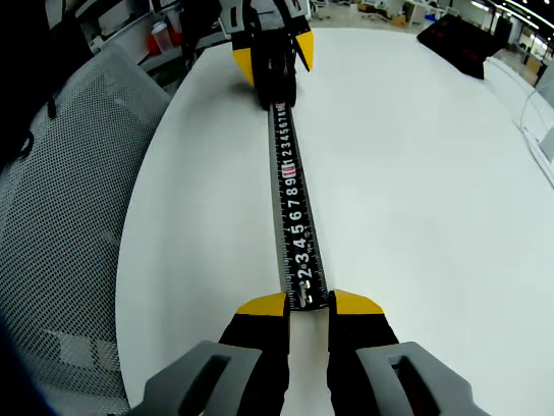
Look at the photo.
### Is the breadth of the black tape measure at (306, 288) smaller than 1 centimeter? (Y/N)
N.

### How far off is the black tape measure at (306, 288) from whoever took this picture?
Approx. 11.7 centimeters.

